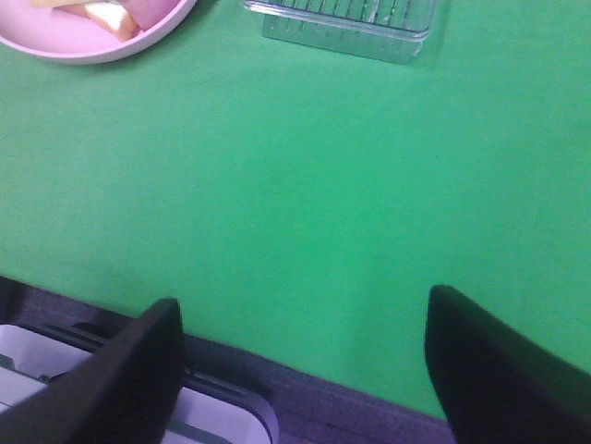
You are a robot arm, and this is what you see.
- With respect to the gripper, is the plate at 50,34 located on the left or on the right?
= left
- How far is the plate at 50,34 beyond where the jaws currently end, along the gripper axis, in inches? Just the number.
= 11.5
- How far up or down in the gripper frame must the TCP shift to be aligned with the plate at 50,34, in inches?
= up 2.6
